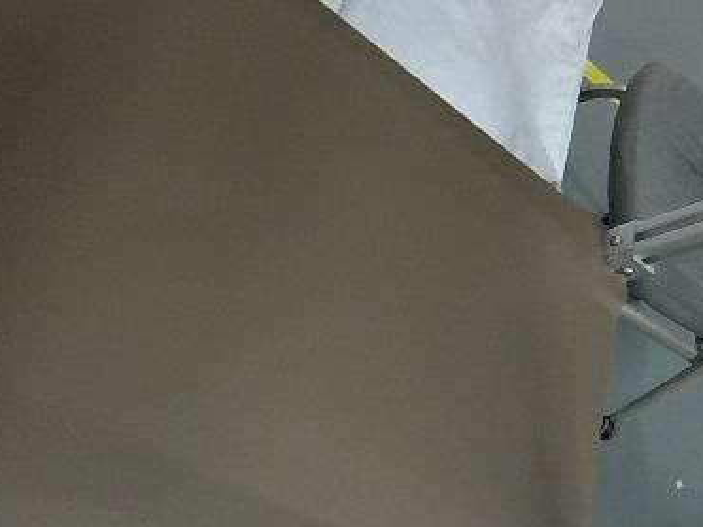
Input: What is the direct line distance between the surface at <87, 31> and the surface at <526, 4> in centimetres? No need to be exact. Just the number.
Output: 47
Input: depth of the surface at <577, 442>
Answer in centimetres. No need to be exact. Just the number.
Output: 62
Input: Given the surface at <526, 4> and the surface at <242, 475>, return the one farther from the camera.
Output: surface at <526, 4>
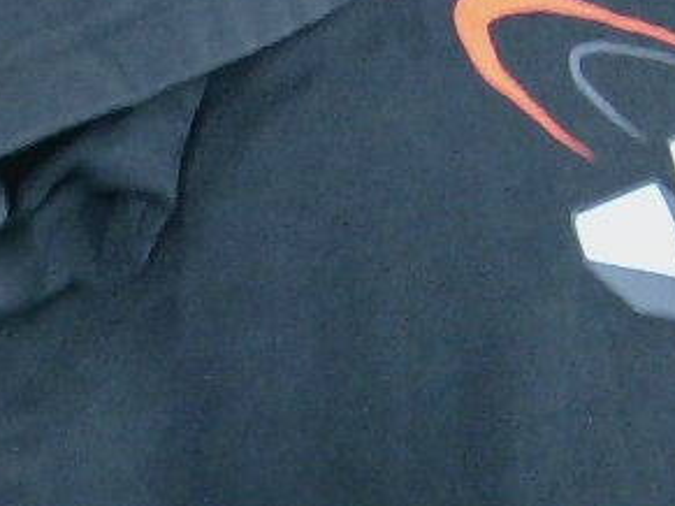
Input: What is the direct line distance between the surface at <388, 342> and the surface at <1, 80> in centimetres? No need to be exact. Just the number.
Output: 11
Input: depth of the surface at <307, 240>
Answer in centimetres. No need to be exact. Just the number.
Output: 28
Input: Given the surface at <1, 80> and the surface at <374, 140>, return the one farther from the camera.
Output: surface at <374, 140>
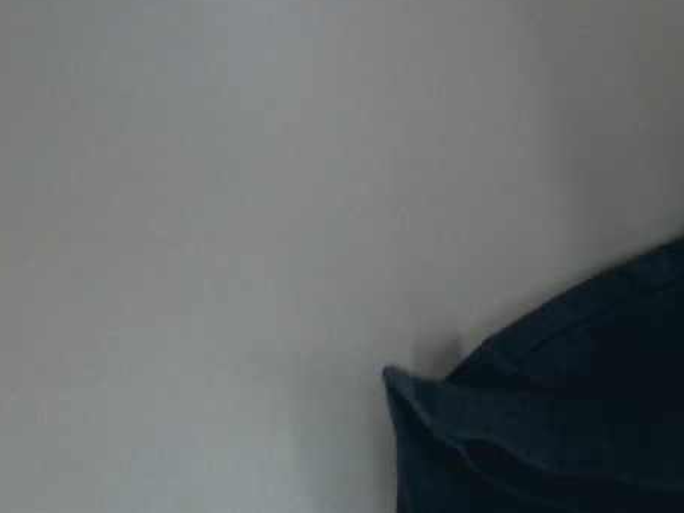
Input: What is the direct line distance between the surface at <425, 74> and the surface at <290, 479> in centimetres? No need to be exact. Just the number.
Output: 17
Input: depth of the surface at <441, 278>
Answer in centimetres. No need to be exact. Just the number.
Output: 27
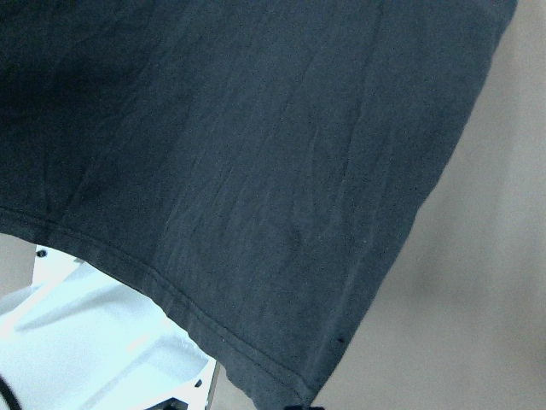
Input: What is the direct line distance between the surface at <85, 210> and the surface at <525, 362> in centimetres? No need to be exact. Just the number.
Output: 39
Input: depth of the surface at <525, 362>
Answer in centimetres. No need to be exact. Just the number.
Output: 34
